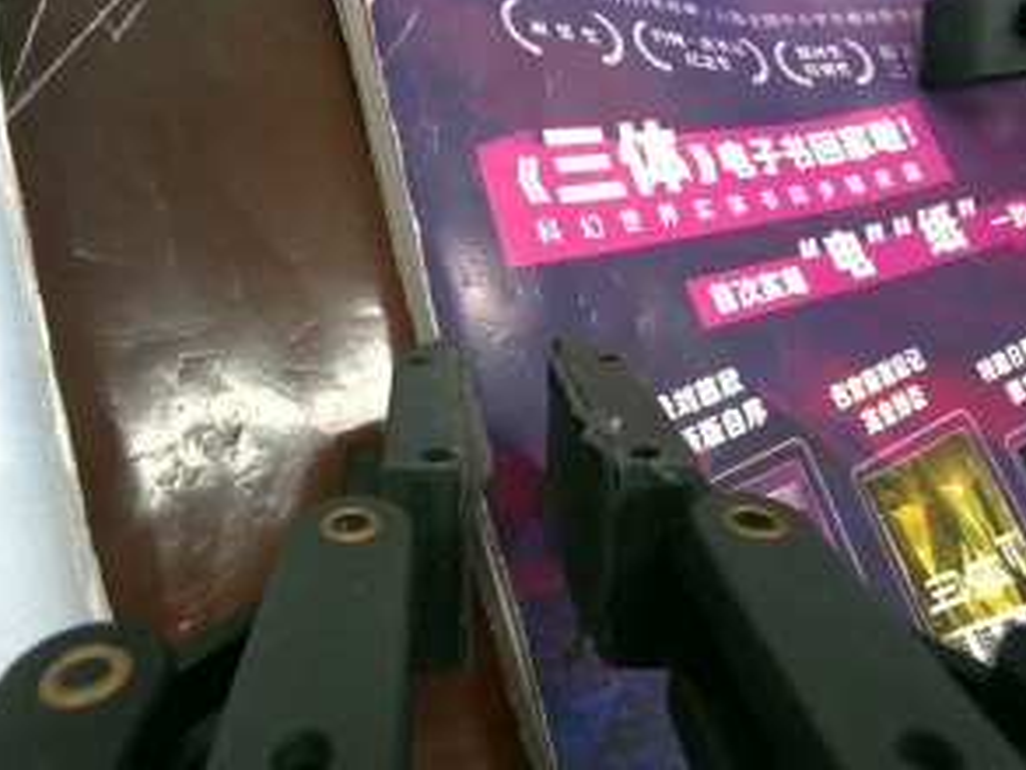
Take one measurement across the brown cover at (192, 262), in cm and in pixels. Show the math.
Real size: about 4.9 cm
Edges: (43, 295), (382, 222)
Size in the image = sqrt((382 - 43)^2 + (295 - 222)^2) = 347 px
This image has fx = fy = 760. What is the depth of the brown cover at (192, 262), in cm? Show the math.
Depth = focal length * real size / size in the image = 760 * 4.9 / 347 = 10.7 cm
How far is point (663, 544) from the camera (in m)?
0.073
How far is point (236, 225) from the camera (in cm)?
11.8
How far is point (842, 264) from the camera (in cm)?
15.9
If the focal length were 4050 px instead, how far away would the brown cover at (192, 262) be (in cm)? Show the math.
Depth = focal length * real size / size in the image = 4050 * 4.9 / 347 = 57.2 cm
